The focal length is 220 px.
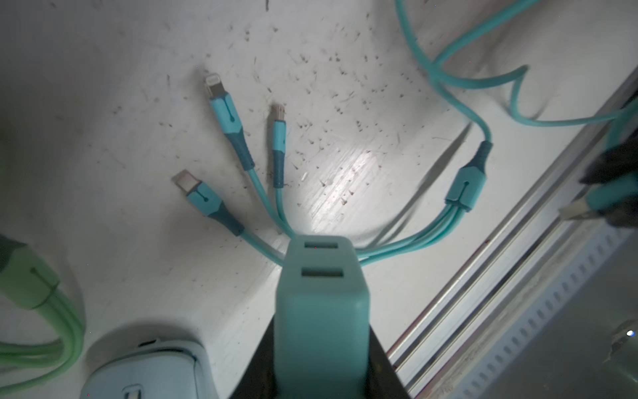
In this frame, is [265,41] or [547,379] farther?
[547,379]

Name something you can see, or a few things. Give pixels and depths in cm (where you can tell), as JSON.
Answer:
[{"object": "teal cable", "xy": [466, 187]}, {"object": "teal charger", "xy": [321, 304], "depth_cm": 5.8}]

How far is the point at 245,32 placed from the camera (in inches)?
4.06

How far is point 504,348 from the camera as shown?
21.1 centimetres

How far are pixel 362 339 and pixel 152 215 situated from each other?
113mm

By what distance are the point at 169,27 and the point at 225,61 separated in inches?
0.95

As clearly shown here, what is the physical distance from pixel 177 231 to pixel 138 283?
0.115ft

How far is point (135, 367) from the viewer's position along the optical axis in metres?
0.112

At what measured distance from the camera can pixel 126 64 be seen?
96 millimetres

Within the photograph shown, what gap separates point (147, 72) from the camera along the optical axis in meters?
0.099

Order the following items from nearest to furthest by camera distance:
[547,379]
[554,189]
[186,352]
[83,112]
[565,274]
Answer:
[83,112] < [186,352] < [554,189] < [565,274] < [547,379]

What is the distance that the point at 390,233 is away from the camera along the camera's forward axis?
0.152 metres

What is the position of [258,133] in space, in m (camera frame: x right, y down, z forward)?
(-0.031, -0.030, 0.115)

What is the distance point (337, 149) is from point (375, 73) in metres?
0.043

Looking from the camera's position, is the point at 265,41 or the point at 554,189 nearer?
the point at 265,41

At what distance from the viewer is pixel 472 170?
5.09 inches

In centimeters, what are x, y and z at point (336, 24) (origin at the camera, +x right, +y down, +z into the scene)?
(0.9, -7.9, 11.1)

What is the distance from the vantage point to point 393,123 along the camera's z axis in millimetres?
131
